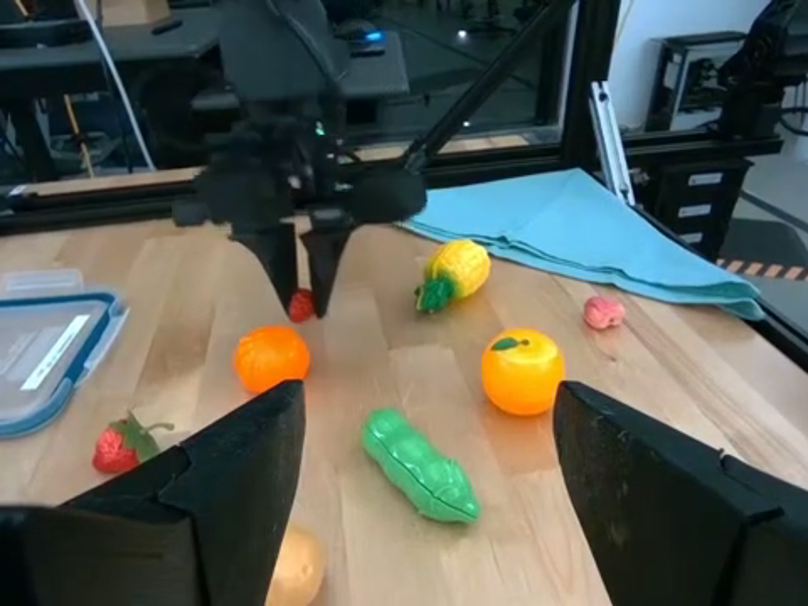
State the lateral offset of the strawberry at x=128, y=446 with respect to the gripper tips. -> Should be 15.9 centimeters left.
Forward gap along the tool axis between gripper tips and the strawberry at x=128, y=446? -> About 17.7 centimeters, forward only.
